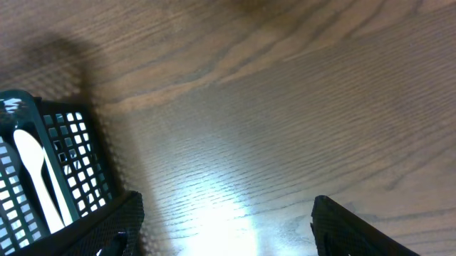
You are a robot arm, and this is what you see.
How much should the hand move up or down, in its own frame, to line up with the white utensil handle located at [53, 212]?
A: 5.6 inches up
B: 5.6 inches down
B
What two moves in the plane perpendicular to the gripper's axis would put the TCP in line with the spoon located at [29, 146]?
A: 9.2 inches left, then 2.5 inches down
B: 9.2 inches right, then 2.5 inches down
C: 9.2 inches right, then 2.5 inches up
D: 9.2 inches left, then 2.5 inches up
A
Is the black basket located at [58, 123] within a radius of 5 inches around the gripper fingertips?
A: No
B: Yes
A
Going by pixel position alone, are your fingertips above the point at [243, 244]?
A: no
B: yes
B
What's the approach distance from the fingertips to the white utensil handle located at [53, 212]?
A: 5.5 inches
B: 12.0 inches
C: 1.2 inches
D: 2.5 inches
A
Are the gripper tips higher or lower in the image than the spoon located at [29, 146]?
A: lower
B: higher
A
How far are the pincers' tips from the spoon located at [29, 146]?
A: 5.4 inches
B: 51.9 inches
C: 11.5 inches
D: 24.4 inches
C
